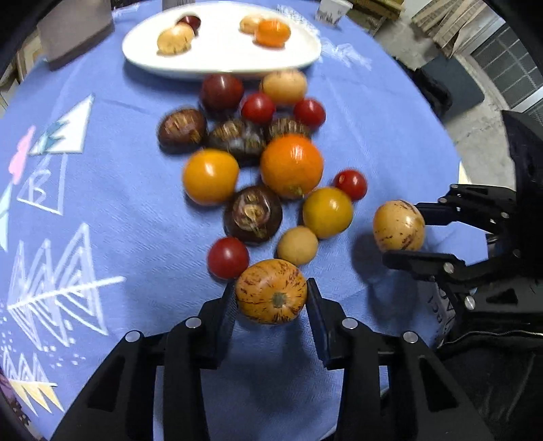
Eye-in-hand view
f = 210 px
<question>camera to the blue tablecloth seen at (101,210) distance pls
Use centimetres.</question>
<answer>12.1 centimetres</answer>
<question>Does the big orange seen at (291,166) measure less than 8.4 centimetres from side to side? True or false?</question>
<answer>true</answer>
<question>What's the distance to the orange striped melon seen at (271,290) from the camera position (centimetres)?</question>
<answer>10.2 centimetres</answer>
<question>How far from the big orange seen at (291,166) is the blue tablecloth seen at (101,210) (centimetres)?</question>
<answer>14.6 centimetres</answer>
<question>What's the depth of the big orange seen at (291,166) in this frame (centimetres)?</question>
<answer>12.8 centimetres</answer>
